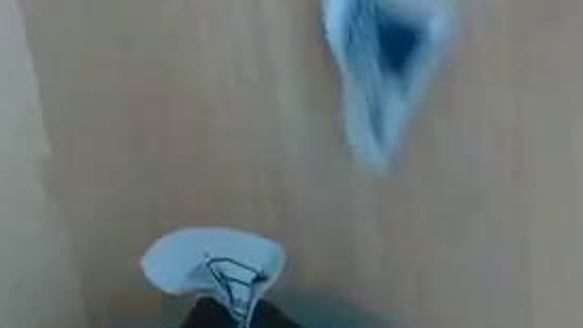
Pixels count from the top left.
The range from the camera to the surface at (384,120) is 21 cm.
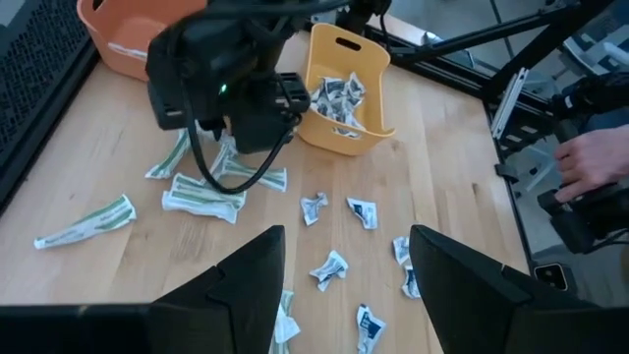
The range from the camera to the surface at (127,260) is 32 cm.
